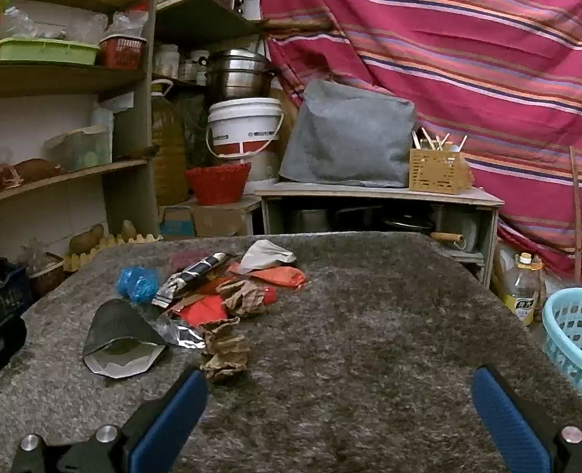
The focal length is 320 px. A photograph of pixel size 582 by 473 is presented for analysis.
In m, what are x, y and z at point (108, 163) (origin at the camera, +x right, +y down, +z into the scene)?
(-0.537, -0.223, 0.810)

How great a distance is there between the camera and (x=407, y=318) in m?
0.327

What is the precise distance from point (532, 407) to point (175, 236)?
1.075m

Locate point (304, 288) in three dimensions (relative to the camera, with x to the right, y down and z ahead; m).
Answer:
(0.018, 0.070, 0.425)

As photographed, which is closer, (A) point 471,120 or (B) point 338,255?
(B) point 338,255

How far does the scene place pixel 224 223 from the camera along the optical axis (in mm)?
957

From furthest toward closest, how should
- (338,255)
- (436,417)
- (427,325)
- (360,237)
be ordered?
(360,237) → (338,255) → (427,325) → (436,417)

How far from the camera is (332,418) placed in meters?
0.202

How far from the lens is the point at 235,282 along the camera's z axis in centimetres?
36.6

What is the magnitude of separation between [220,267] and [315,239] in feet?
0.926

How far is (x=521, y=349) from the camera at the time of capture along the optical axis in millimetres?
234

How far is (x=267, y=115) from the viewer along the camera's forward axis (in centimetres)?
118.0

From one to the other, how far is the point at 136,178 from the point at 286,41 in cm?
88.3

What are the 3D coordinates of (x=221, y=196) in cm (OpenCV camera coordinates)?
(-23.4, -13.4, 104.6)

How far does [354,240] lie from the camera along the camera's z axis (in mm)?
606

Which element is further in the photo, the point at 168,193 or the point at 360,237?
the point at 168,193

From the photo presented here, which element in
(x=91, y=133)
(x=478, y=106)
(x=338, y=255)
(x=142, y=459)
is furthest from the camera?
(x=478, y=106)

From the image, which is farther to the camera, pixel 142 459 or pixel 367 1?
pixel 367 1

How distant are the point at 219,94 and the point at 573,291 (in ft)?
4.198

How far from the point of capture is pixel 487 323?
289 millimetres

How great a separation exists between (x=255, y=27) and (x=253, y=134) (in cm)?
58.6

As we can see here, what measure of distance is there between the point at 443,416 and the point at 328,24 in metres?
1.435

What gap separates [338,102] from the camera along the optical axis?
3.318 feet
